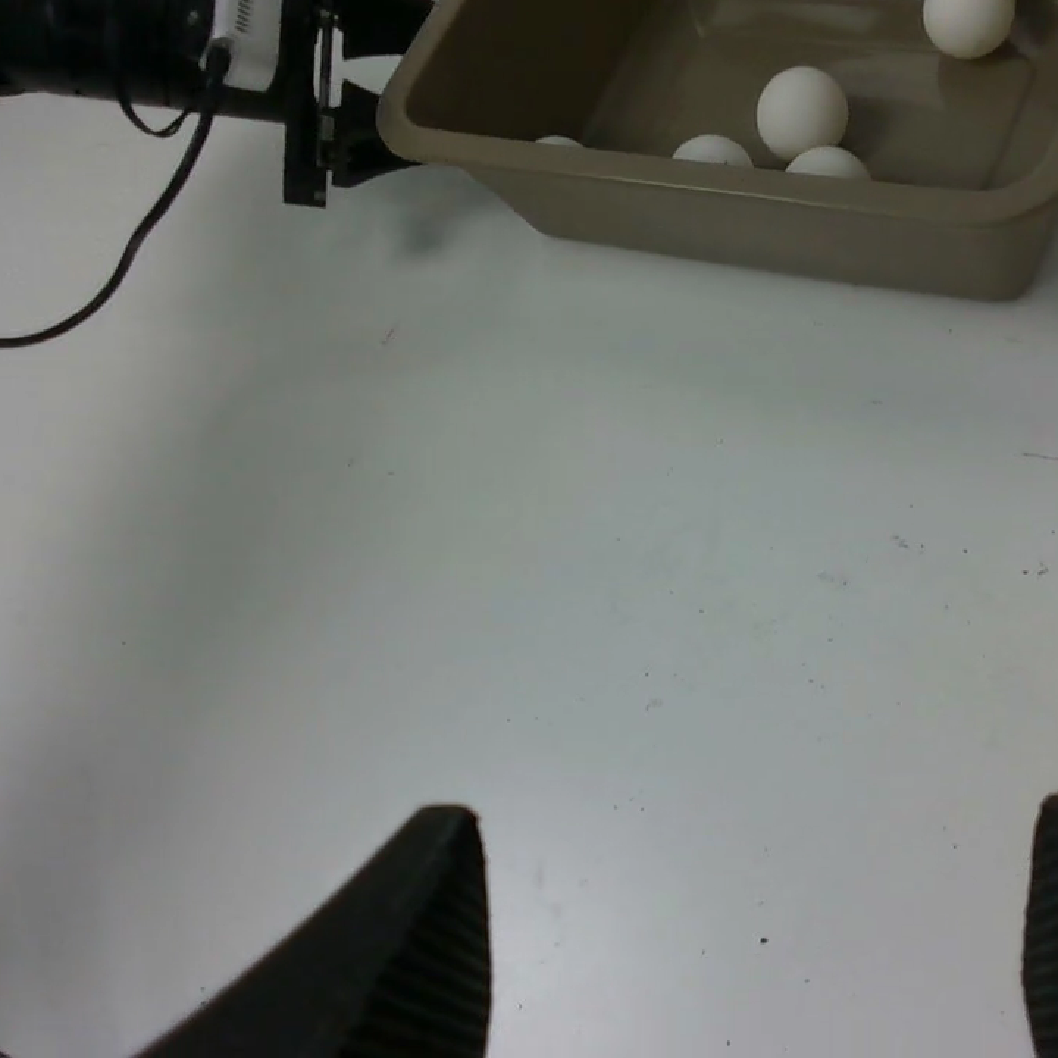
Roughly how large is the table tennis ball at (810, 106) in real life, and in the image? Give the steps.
Physical size ≈ 4.0 cm
Edge pixels: (758, 126), (844, 94)
Apparent size = √((844 - 758)² + (126 - 94)²) = 92 px
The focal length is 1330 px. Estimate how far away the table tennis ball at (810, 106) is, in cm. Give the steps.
Distance = focal length × physical size / apparent size = 1330 × 4.0 / 92 = 57.8 cm
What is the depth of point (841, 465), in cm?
52.6
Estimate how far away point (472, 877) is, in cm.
11.1
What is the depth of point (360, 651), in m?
0.55
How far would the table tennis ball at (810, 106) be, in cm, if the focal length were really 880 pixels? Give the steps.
Distance = focal length × physical size / apparent size = 880 × 4.0 / 92 = 38.3 cm
